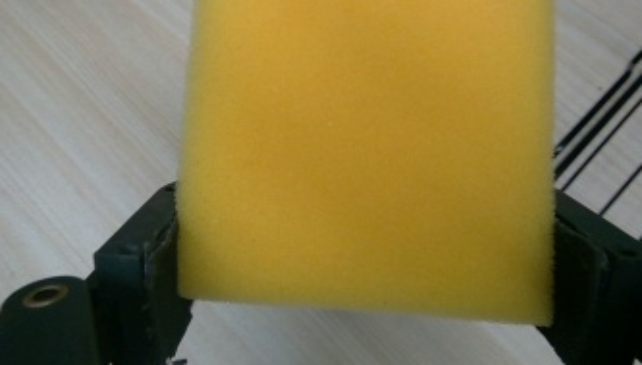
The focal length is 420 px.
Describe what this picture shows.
A yellow sponge is held between two black gripper jaws above a pale wood-grain surface, with some thin black bars at the right.
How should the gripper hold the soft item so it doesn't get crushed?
Grip its sides lightly.
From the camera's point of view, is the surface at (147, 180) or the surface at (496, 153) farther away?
the surface at (147, 180)
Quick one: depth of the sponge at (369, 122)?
about 2.9 inches
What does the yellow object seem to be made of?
It seems to be made of soft foam.
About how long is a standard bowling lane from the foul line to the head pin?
It is 60 feet, or about 18.3 meters.
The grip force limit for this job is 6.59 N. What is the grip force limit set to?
The grip force limit is 6.59 N.
